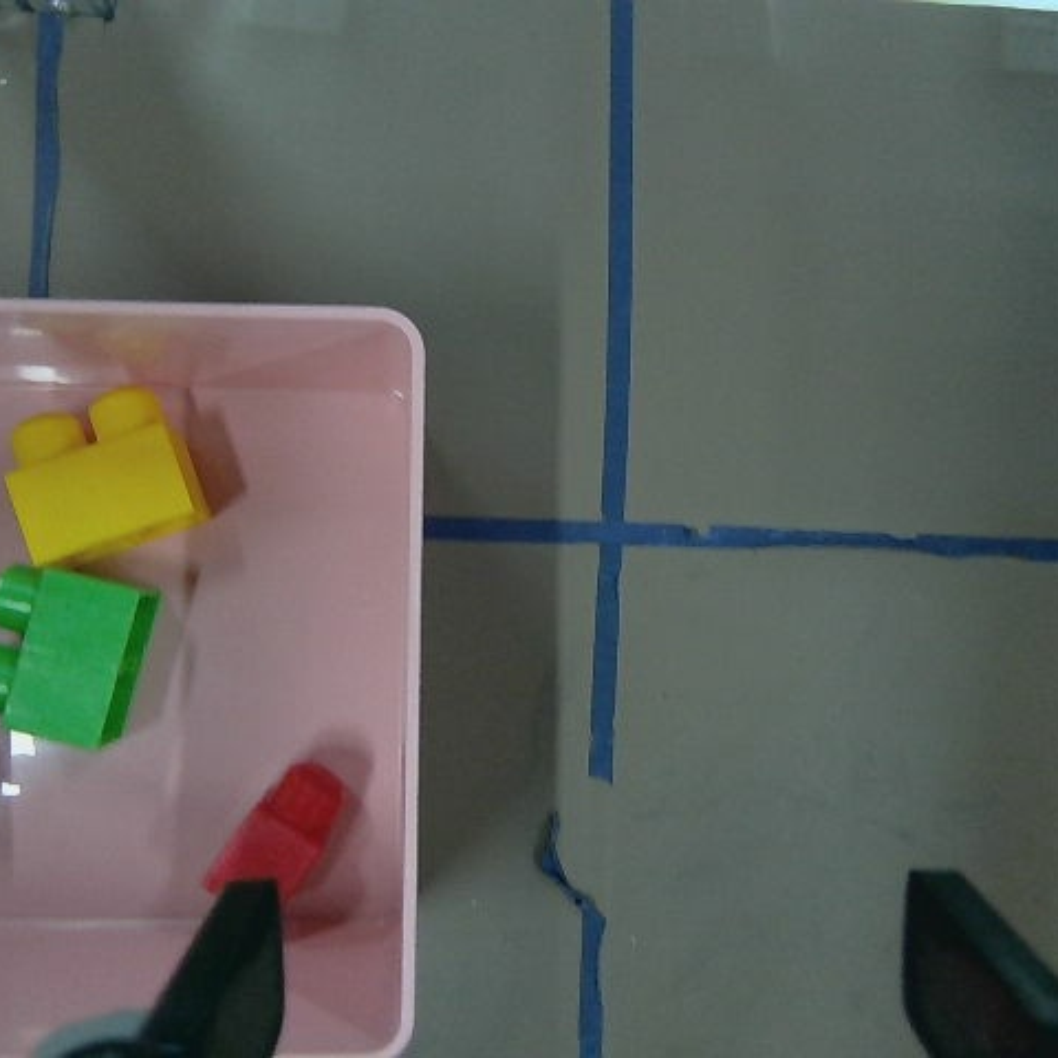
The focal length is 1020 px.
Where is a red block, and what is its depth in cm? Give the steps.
Location: (278, 843)
Endpoints: (248, 816), (315, 862)
Span in pixels = sqrt((315 - 248)^2 + (862 - 816)^2) = 81 px
Real span: about 3.1 cm
Distance from the camera = focal length * real span / span in pixels = 1020 * 3.1 / 81 = 39.0 cm
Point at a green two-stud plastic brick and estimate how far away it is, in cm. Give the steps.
Location: (62, 688)
Endpoints: (36, 736), (79, 574)
Span in pixels = sqrt((79 - 36)^2 + (736 - 574)^2) = 168 px
Real span: about 6.2 cm
Distance from the camera = focal length * real span / span in pixels = 1020 * 6.2 / 168 = 37.6 cm
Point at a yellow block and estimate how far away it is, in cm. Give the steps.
Location: (89, 501)
Endpoints: (15, 505), (185, 446)
Span in pixels = sqrt((185 - 15)^2 + (505 - 446)^2) = 180 px
Real span: about 6.5 cm
Distance from the camera = focal length * real span / span in pixels = 1020 * 6.5 / 180 = 36.8 cm
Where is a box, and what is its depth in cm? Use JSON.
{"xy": [25, 915], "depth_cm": 40.8}
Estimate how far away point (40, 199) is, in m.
0.413
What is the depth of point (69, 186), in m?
0.413
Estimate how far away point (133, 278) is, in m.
0.415
